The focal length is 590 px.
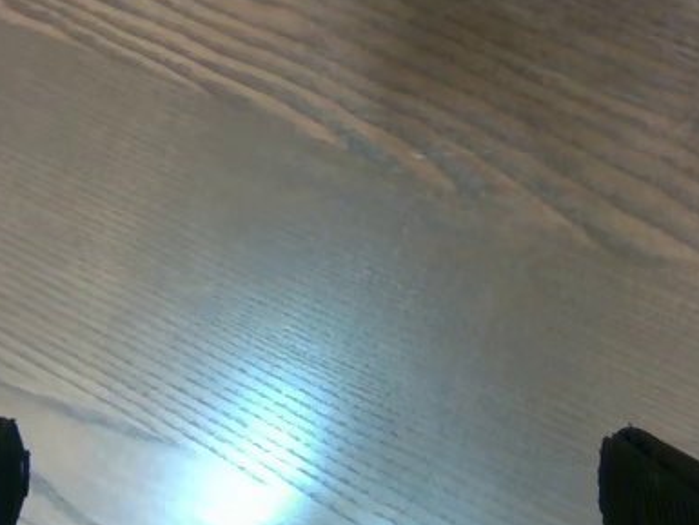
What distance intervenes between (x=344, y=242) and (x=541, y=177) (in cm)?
10.2

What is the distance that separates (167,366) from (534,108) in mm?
231

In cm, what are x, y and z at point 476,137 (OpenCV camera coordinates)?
(6.2, -6.2, 29.4)

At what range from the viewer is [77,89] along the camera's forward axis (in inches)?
12.11

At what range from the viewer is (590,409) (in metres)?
0.300

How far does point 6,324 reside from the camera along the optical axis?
321mm

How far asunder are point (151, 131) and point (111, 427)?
0.164m

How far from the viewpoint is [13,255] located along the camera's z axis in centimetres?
31.7

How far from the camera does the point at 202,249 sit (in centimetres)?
30.9

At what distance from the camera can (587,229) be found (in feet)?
0.963

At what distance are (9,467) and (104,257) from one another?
0.240 meters

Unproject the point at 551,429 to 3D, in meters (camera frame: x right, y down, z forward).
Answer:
(0.100, 0.083, 0.302)

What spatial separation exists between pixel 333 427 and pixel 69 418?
0.485 feet

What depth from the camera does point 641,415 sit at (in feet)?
0.979

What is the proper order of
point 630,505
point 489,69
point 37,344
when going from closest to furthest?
point 630,505
point 489,69
point 37,344

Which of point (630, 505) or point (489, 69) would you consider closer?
point (630, 505)

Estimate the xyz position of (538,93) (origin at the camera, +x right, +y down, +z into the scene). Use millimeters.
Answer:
(91, -82, 290)

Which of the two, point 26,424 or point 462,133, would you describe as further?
point 26,424

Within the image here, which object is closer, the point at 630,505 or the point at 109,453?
the point at 630,505

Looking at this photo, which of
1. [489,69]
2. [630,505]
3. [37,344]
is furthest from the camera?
[37,344]

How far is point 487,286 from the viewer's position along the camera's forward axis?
299 millimetres

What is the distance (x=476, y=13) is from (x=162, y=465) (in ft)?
0.943

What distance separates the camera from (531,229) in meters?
0.296
